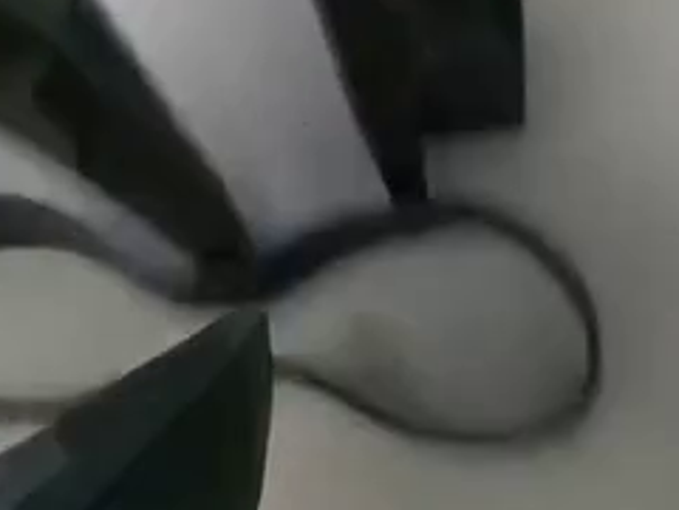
What distance separates the point at (572, 165) from the camera? around 15.1cm
Tell me which of the point at (193, 52) and the point at (374, 471) is more distant from the lens. the point at (193, 52)
Quick one: depth of the point at (411, 406)? around 14.2cm
How far is the point at (273, 253) from me, looking through this camera? around 15.6cm
